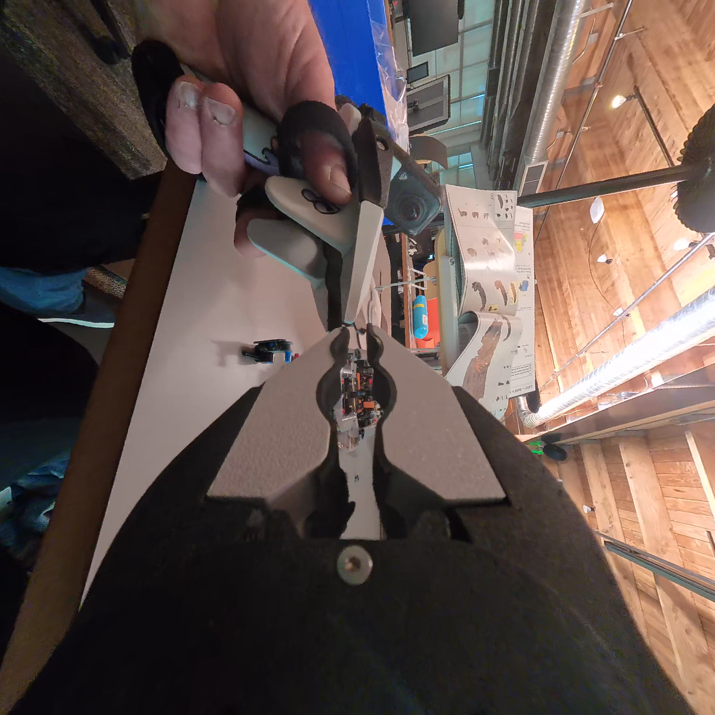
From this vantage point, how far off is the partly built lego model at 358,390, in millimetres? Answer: 381 millimetres
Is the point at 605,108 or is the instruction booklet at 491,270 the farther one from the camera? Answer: The point at 605,108
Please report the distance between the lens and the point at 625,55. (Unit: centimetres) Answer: 357.0 centimetres
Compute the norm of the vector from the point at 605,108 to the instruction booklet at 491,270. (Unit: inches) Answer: 222.9 inches
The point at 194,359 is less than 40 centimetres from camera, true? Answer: Yes
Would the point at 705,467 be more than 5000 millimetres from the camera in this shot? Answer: No
